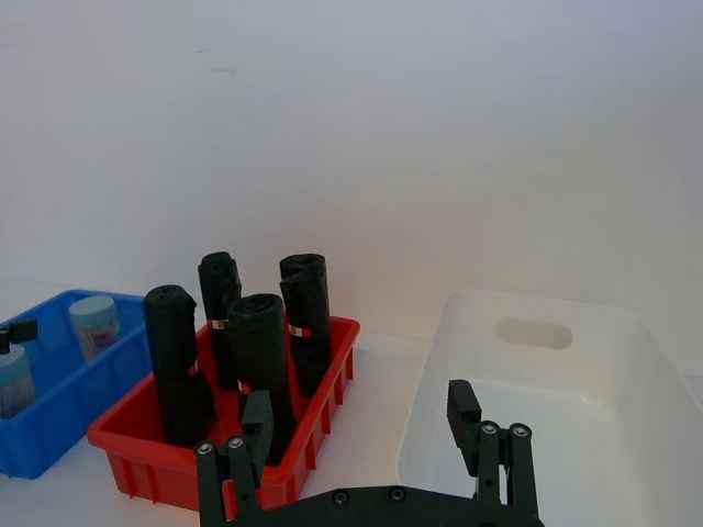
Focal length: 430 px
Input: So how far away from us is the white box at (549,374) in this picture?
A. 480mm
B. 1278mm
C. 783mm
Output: A. 480mm
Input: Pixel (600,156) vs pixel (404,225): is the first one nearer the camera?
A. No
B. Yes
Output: B. Yes
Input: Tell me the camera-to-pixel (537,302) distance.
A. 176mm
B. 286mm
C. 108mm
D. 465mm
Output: D. 465mm
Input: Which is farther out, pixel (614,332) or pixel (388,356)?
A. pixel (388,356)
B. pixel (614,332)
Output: A. pixel (388,356)
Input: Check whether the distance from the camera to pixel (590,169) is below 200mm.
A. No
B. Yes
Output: A. No
